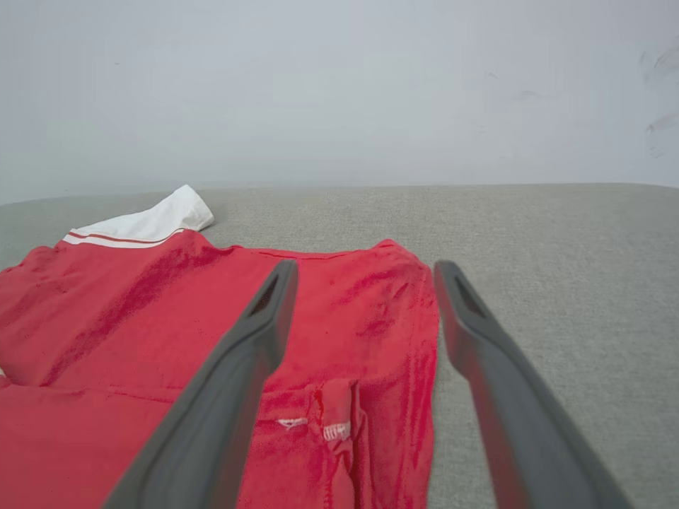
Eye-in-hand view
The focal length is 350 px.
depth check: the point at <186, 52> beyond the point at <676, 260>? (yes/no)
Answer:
Yes.
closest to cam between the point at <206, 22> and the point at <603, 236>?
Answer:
The point at <603, 236>.
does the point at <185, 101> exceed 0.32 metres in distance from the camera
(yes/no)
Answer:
Yes.
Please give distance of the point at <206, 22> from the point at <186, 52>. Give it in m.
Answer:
0.059 metres.
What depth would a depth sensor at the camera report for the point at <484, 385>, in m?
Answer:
0.071 metres.
